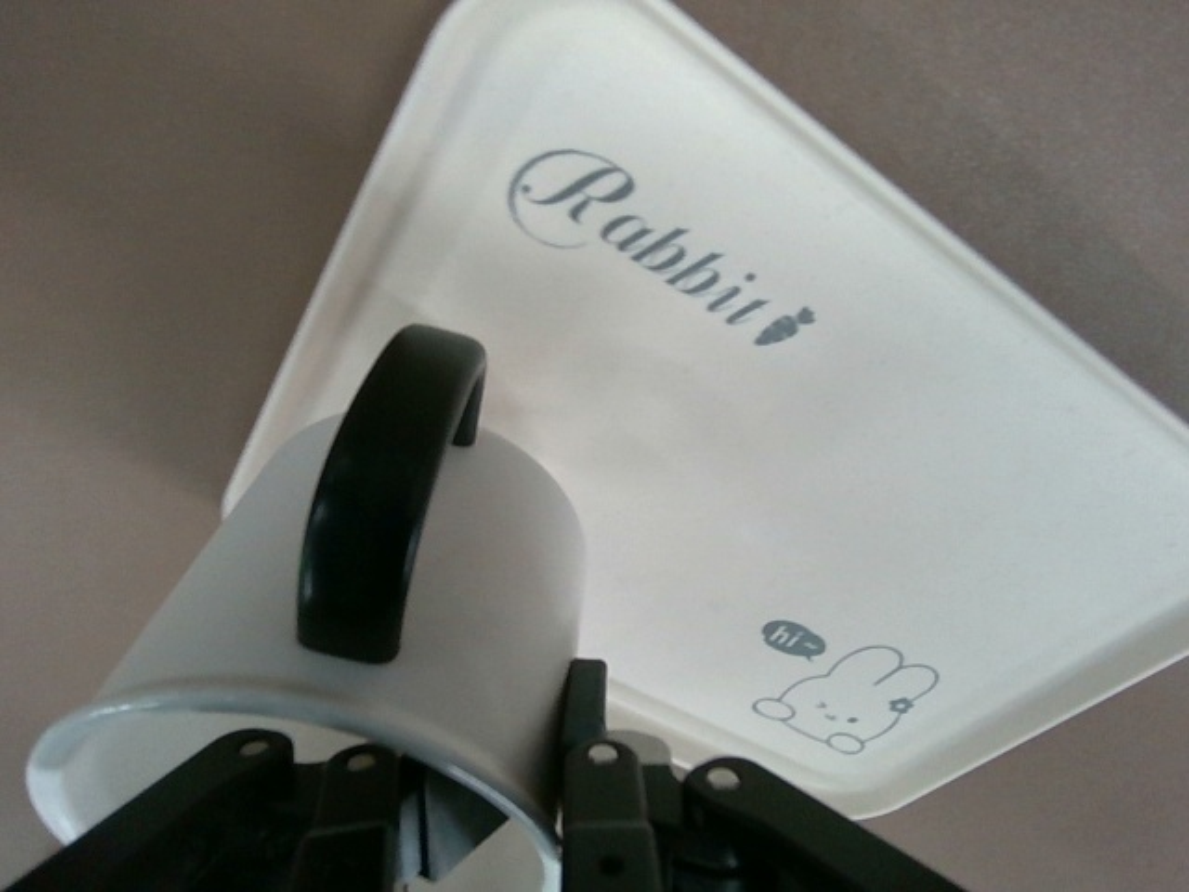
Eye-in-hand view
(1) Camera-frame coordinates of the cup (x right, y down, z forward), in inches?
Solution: (-0.9, 0.8, 5.4)
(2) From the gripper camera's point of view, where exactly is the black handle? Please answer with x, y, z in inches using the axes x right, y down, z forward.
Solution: (-1.2, 0.2, 4.1)
